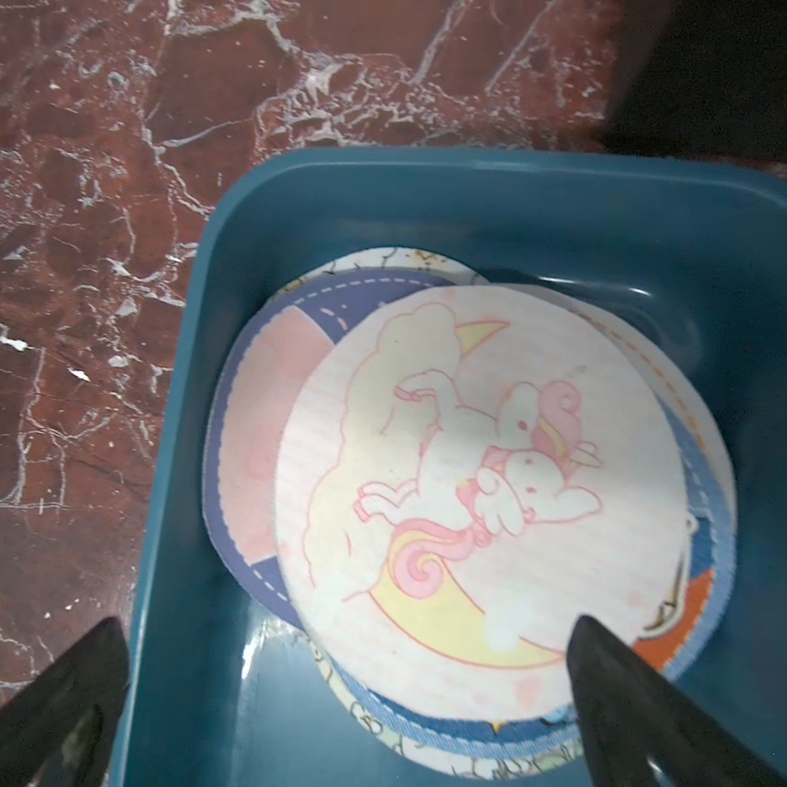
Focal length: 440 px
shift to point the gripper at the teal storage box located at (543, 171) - Right 75 millimetres; up 81 millimetres.
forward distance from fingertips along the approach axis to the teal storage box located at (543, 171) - 124 millimetres.
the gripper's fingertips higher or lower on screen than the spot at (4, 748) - Higher.
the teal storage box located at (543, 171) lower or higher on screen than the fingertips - Higher.
